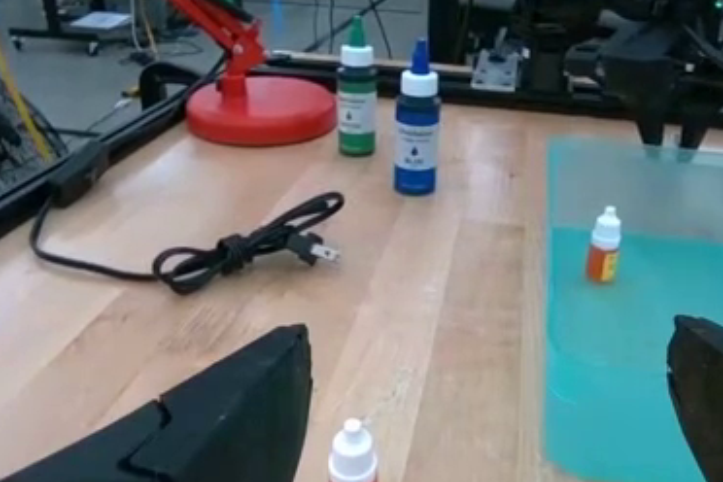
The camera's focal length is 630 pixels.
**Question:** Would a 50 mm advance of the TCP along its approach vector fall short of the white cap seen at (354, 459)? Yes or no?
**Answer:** Yes.

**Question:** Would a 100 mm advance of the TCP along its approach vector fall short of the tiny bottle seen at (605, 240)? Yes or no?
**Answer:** Yes.

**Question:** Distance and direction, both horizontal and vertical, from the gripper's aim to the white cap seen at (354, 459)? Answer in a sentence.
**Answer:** Shift 38 mm left and 110 mm down.

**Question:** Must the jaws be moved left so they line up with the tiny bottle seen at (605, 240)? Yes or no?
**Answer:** No.

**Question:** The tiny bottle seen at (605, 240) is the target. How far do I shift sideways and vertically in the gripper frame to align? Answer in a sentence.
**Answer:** The gripper should go 104 mm right and 93 mm down.

